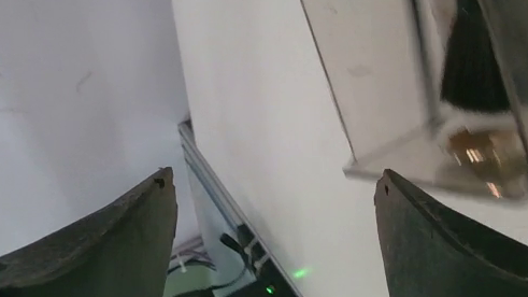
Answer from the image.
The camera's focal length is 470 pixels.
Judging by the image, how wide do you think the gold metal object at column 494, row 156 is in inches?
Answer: About 0.9 in, judging by the image.
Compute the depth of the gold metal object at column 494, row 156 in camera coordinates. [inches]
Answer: The gold metal object at column 494, row 156 sits about 5.8 in away.
